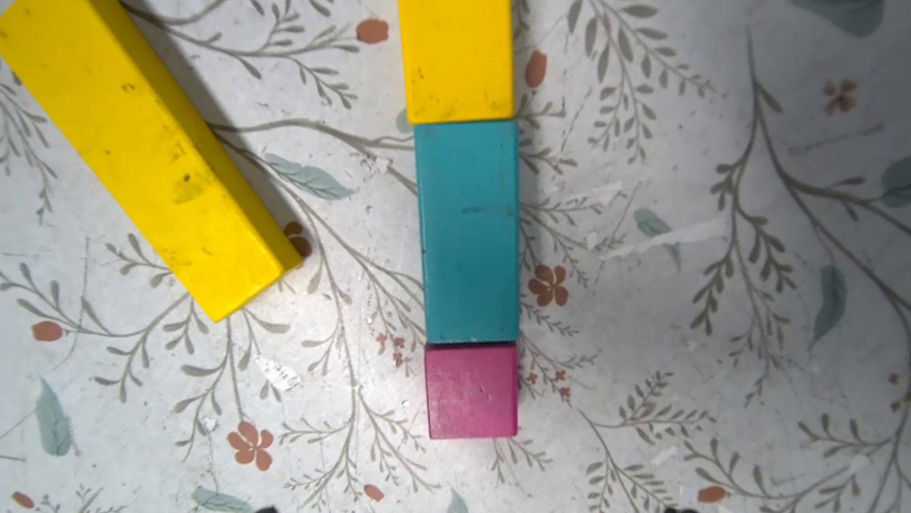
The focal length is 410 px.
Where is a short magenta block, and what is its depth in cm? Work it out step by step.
Position in the image: (472, 373)
Endpoints: (471, 345), (472, 437)
Span in pixels = sqrt((472 - 471)^2 + (437 - 345)^2) = 92 px
Actual span ≈ 3.0 cm
Depth = focal length * actual span / span in pixels = 410 * 3.0 / 92 = 13.4 cm
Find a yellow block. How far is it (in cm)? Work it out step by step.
Position in the image: (66, 36)
Endpoints: (97, 176), (190, 103)
Span in pixels = sqrt((190 - 97)^2 + (176 - 103)^2) = 118 px
Actual span ≈ 3.2 cm
Depth = focal length * actual span / span in pixels = 410 * 3.2 / 118 = 11.1 cm
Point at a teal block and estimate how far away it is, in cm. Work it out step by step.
Position in the image: (468, 155)
Endpoints: (421, 233), (517, 231)
Span in pixels = sqrt((517 - 421)^2 + (233 - 231)^2) = 96 px
Actual span ≈ 2.8 cm
Depth = focal length * actual span / span in pixels = 410 * 2.8 / 96 = 12.0 cm
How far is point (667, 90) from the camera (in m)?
0.125
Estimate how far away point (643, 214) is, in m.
0.133
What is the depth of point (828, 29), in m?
0.121
